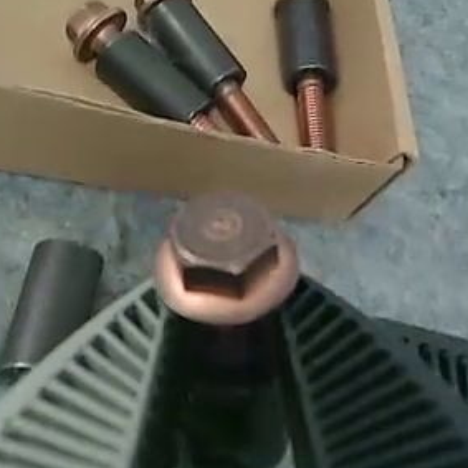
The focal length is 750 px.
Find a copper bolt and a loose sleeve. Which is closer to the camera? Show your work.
Copper bolt: at (227, 258), depth: about 10.8 cm
Loose sleeve: at (52, 303), depth: about 15.5 cm
Comparison: 10.8 < 15.5
Closer: copper bolt
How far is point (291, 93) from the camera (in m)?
0.229
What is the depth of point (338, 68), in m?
0.226
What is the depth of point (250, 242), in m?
0.110
